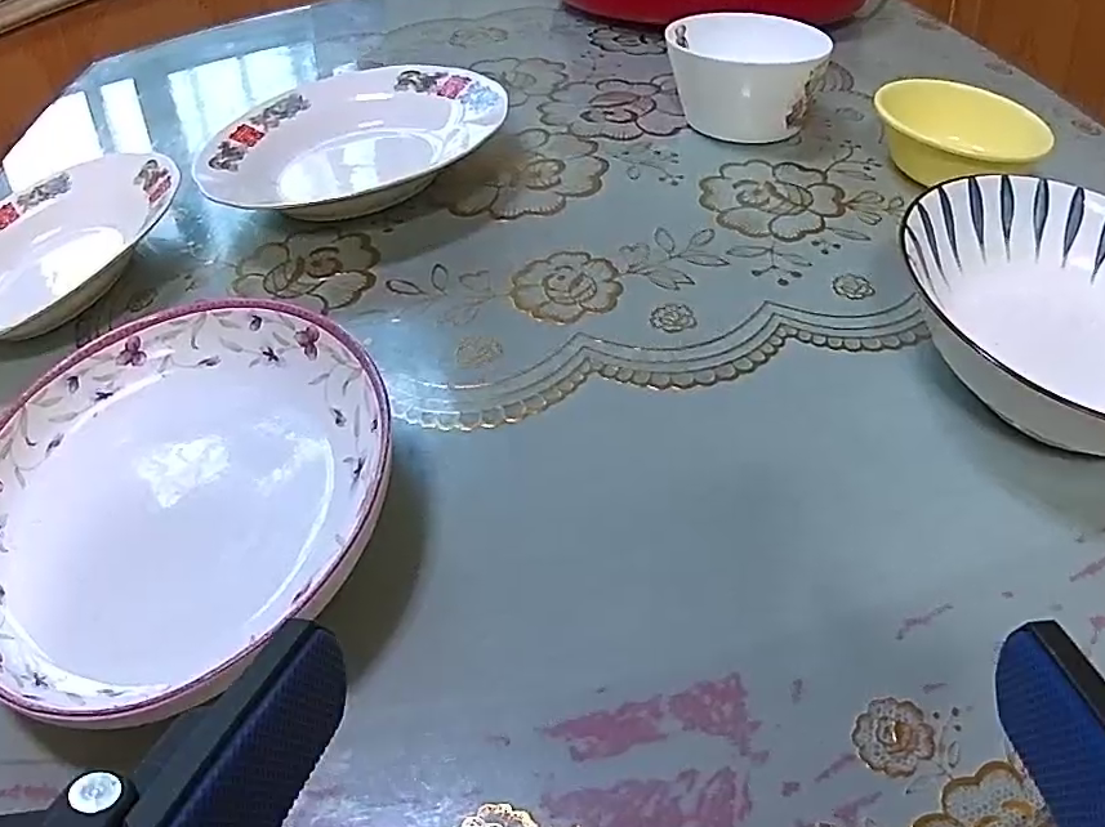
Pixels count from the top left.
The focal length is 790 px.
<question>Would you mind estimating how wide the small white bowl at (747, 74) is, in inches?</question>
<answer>3.5 inches</answer>
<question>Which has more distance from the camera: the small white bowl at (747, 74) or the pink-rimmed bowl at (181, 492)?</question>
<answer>the small white bowl</answer>
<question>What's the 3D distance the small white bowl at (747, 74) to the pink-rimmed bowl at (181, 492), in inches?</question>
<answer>14.7 inches</answer>
